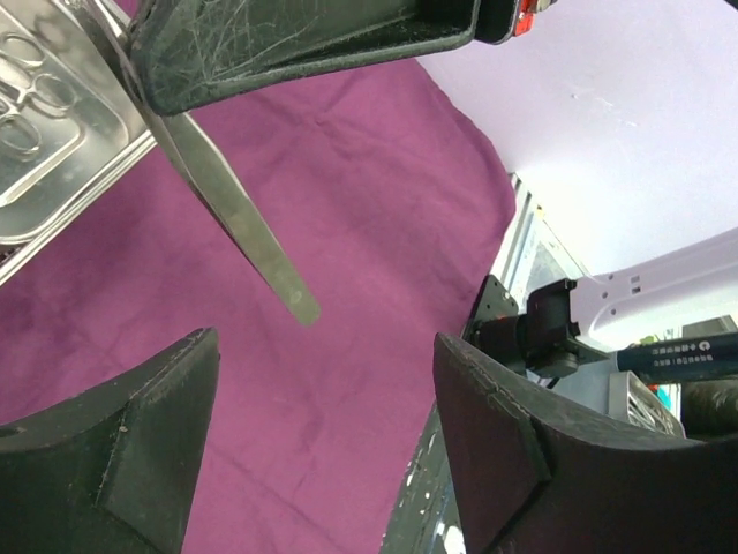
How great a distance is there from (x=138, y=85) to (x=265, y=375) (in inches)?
13.32

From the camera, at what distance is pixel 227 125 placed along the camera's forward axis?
441 millimetres

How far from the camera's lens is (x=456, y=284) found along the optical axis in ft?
1.981

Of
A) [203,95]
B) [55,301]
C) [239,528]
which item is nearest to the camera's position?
[203,95]

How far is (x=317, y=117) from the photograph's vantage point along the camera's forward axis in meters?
0.522

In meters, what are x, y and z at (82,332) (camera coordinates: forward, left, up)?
(0.317, 0.191, -0.037)

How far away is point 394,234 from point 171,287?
10.51 inches

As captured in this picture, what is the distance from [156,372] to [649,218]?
81.4cm

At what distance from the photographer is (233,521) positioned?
35.5 cm

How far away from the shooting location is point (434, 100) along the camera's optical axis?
68.2cm

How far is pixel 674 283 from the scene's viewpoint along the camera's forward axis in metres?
0.417

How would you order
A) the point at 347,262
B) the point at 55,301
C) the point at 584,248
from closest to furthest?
the point at 55,301 < the point at 347,262 < the point at 584,248

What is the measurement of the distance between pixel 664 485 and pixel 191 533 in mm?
357

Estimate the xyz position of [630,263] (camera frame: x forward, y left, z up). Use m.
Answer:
(0.837, -0.421, 0.021)

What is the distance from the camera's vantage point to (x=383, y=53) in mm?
118

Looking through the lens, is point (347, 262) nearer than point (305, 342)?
No

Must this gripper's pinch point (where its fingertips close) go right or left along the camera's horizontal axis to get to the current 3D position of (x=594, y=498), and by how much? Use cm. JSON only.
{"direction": "right", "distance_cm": 4.0}

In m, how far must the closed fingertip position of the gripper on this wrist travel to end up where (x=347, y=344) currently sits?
0.326

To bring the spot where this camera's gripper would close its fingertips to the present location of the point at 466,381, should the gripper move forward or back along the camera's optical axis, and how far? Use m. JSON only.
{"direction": "back", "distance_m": 0.037}

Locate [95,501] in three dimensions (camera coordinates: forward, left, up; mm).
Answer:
(68, 39, -32)

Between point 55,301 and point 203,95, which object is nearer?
point 203,95

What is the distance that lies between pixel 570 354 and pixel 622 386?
1.148 feet

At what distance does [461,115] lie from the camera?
0.726 metres

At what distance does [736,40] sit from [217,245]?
0.599m

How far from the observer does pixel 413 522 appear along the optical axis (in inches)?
18.57

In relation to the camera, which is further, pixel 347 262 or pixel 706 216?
pixel 706 216

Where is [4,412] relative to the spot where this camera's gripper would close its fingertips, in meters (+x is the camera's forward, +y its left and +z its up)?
(0.128, 0.203, -0.062)
